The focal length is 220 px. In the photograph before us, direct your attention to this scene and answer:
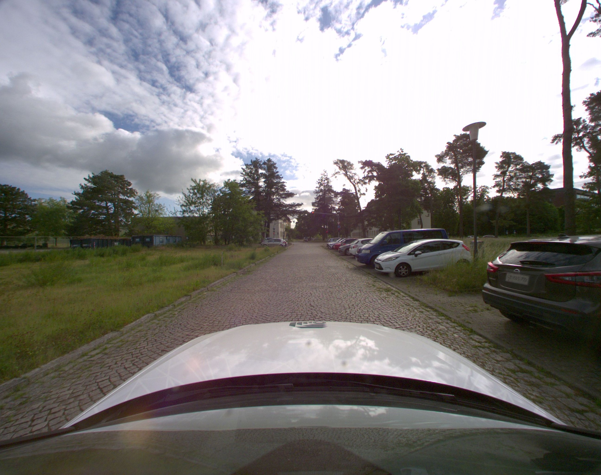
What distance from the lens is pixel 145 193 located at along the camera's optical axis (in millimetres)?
58029

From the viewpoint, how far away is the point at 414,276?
8825 mm

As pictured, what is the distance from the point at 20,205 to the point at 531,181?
412 feet

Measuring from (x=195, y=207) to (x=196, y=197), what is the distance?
1.45 metres

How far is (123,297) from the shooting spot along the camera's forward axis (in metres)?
5.84

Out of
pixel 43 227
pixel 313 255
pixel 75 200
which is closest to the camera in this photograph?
pixel 313 255

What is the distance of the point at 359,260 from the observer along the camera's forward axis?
39.3ft

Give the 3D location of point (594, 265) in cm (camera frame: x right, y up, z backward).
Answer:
(360, -36, -279)

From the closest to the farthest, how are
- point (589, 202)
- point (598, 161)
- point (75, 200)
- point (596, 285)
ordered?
point (596, 285) < point (598, 161) < point (75, 200) < point (589, 202)

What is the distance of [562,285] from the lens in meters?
2.95

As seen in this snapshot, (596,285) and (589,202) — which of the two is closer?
(596,285)

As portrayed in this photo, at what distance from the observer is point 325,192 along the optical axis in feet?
250

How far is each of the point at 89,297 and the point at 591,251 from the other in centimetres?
996

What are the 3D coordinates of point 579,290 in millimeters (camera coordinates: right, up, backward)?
(3422, -665, -2798)

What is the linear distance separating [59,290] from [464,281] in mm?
11793

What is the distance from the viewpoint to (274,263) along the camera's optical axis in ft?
46.3

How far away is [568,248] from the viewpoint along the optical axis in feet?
10.3

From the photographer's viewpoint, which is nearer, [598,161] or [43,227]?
[598,161]

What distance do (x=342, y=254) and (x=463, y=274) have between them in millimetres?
13924

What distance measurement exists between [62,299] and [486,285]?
9.77 metres

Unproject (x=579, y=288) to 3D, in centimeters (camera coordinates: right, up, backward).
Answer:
(343, -65, -281)

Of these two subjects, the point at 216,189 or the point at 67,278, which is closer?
the point at 67,278

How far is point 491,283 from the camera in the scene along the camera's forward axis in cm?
399
